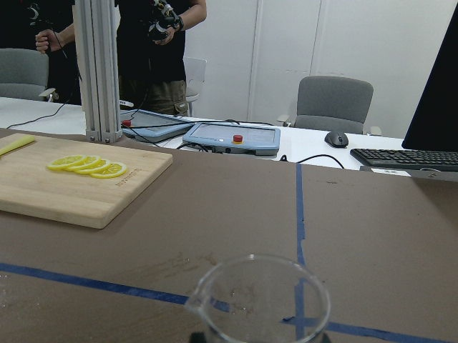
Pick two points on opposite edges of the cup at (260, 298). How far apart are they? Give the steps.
Actual size ≈ 13.0 cm
Opposite edges: (188, 298), (328, 298)
Apparent size = 328 − 188 = 140 px
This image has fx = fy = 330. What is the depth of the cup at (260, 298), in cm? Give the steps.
Distance from the camera = focal length × actual size ÷ apparent size = 330 × 13.0 ÷ 140 = 30.6 cm
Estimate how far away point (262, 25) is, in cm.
230.4
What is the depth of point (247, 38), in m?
2.348
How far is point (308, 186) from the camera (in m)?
0.555
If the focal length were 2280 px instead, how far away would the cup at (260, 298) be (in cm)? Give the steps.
Distance from the camera = focal length × actual size ÷ apparent size = 2280 × 13.0 ÷ 140 = 211.7 cm
